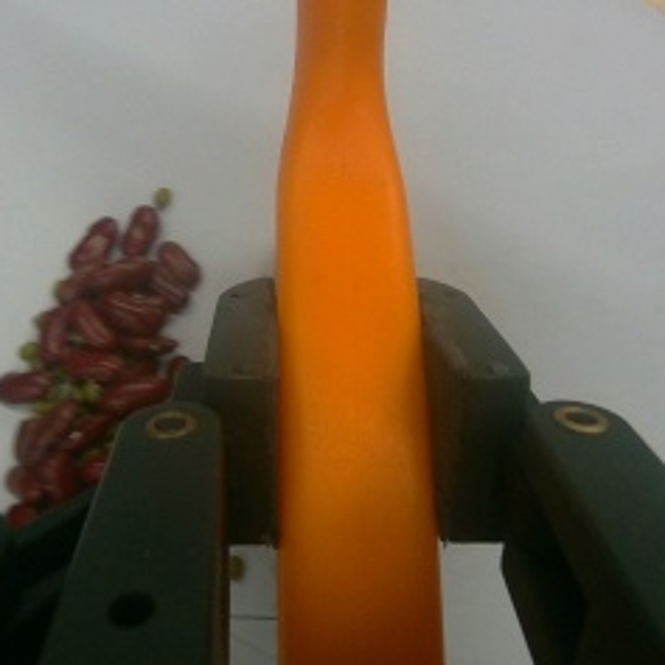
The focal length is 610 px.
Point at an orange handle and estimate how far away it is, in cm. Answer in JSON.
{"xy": [357, 554], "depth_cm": 7.2}
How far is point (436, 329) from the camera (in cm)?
7.8
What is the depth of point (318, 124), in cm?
8.3
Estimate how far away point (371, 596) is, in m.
0.07
